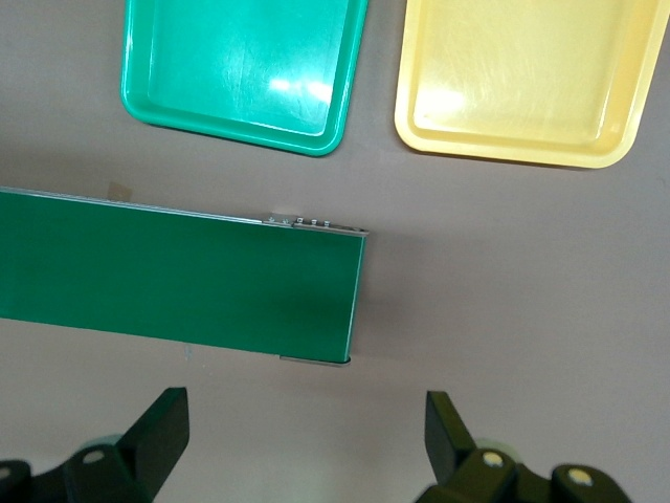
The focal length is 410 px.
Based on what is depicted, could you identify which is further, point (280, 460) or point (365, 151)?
point (280, 460)

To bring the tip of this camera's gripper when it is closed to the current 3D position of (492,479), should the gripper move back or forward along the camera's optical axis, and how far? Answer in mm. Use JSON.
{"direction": "back", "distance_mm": 67}

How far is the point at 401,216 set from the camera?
0.494m

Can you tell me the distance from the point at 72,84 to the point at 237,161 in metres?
0.210

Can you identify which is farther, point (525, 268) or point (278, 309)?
point (525, 268)

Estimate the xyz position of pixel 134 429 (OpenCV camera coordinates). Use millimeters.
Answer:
(-60, 52, 119)

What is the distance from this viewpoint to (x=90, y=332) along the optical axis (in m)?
0.545

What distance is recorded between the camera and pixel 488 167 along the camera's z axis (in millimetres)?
477

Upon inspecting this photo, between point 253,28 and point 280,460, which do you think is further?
point 280,460

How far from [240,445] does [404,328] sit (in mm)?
295

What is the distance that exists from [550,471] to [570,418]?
87 mm

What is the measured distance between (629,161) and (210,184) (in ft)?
1.634

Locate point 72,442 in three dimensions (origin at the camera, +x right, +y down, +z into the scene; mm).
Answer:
(-389, 279, 590)

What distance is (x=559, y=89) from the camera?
1.488ft

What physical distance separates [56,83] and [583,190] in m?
0.636

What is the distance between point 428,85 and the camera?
0.456 m

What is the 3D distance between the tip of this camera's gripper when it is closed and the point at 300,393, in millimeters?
417

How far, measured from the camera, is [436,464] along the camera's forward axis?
0.132m

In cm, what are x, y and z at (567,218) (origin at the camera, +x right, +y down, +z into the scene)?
(27.9, -4.2, 48.8)

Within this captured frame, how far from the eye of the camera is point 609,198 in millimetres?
481

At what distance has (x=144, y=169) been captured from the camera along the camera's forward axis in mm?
491

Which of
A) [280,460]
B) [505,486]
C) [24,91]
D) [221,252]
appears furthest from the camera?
[280,460]

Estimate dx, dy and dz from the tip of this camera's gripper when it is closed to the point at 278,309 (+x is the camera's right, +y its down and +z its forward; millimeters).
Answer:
(-55, 3, 290)

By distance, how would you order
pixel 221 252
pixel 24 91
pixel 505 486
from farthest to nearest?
pixel 24 91 → pixel 221 252 → pixel 505 486

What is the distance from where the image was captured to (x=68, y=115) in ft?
1.570

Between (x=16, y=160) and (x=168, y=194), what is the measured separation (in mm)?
191

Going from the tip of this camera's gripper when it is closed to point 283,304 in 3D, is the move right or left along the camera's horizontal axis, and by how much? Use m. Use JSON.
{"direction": "left", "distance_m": 0.050}
